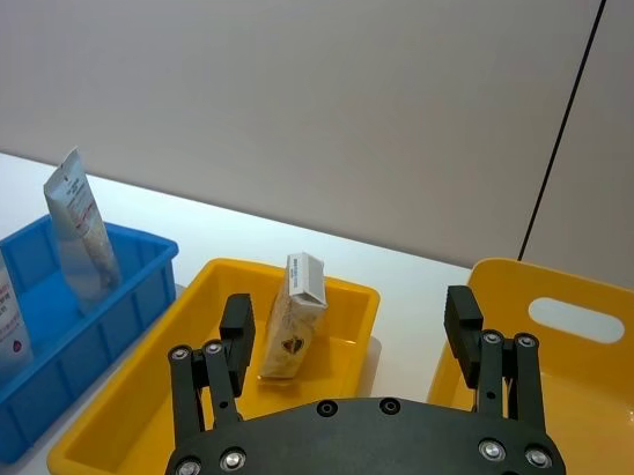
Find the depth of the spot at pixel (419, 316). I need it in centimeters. The spot at pixel (419, 316) sits about 51.7 centimeters away.
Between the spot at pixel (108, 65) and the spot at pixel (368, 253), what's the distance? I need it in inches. roughly 17.2 inches
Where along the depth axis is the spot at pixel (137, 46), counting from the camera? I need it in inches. Depth: 23.3 inches.
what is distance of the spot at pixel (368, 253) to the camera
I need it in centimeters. Somewhere near 60.8 centimeters.
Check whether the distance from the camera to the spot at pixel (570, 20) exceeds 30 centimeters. Yes.
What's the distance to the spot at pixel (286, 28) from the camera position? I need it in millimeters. It's roughly 512 millimeters from the lens.
